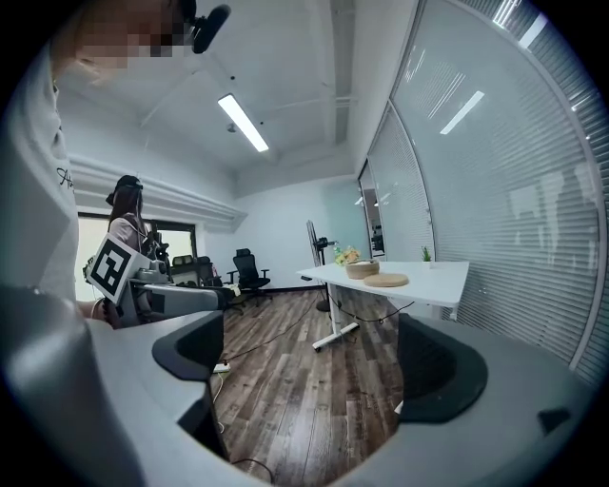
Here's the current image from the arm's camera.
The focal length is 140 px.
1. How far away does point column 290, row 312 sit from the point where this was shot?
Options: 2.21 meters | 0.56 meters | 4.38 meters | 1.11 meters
2.21 meters
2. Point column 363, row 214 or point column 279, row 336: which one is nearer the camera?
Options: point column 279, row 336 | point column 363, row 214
point column 279, row 336
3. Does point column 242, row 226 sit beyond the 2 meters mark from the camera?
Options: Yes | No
Yes
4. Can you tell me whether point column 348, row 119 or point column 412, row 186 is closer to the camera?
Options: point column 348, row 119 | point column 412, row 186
point column 412, row 186
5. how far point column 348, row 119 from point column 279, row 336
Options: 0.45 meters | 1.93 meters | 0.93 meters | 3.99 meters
3.99 meters
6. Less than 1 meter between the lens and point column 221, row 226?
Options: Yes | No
No
